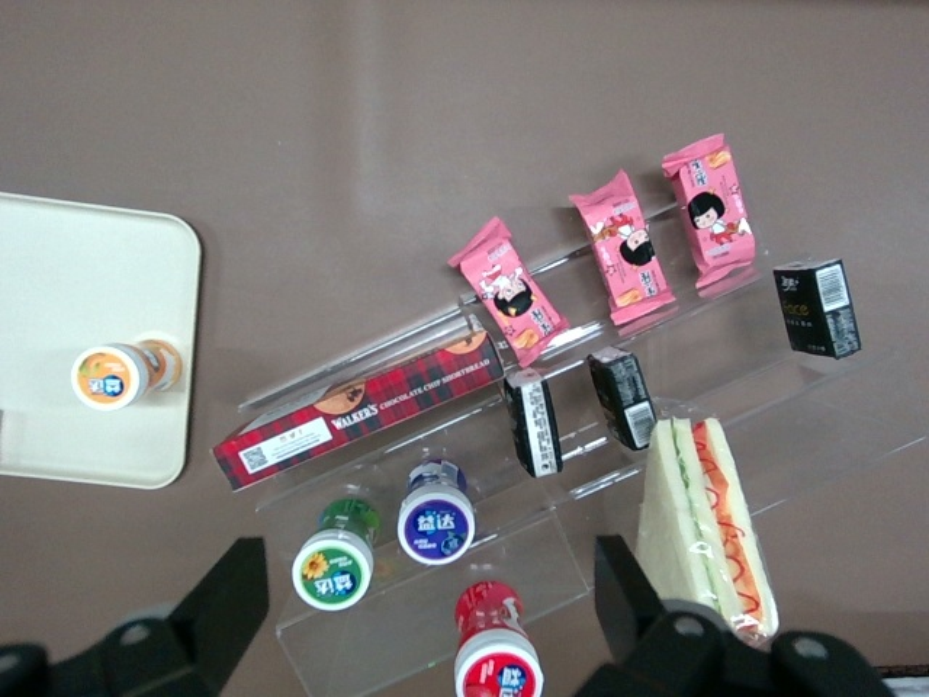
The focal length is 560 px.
Prompt: Is the tool tip left of the sandwich at pixel (698, 552)?
Response: Yep

Prompt: How far forward is the sandwich at pixel (698, 552), measured from the fingertips along where the gripper points?
Response: 0.181 m

Prompt: up or down, end-effector frame, gripper line to the sandwich at pixel (698, 552), how far
Response: Down: 0.097 m

